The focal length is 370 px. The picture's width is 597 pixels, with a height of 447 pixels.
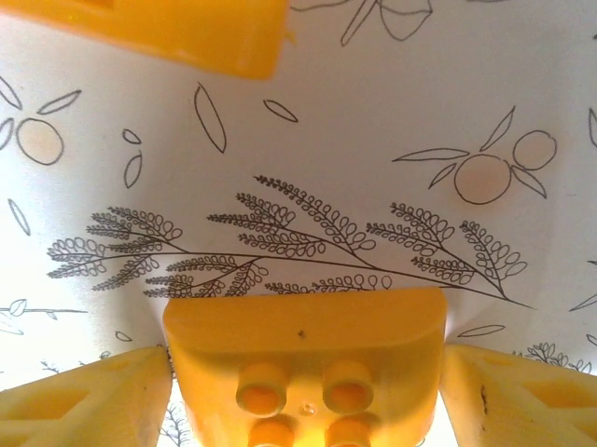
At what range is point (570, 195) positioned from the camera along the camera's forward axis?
2.96 inches

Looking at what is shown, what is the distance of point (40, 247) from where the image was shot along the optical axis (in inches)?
3.20

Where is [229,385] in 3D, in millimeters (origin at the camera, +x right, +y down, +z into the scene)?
(-16, 35, 79)

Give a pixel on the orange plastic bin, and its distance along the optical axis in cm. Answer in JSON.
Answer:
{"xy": [159, 32], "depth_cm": 6.5}

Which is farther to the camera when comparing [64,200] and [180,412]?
[180,412]

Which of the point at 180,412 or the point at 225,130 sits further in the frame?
the point at 180,412

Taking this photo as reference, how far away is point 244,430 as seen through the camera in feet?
0.273

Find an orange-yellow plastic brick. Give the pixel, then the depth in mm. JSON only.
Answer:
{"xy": [303, 321], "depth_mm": 80}

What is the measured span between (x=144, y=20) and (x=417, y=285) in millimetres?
77

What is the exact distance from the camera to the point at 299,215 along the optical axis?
0.254 feet

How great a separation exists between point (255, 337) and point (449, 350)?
0.156ft

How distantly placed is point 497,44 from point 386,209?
36mm

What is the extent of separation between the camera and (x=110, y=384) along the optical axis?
7.1cm

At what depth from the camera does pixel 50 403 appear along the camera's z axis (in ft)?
0.231

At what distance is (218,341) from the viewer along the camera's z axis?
0.256ft

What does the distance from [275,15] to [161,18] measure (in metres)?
0.020

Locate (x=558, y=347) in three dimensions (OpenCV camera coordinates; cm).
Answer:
(6.4, 3.1, 9.0)

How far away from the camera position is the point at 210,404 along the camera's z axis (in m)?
0.082
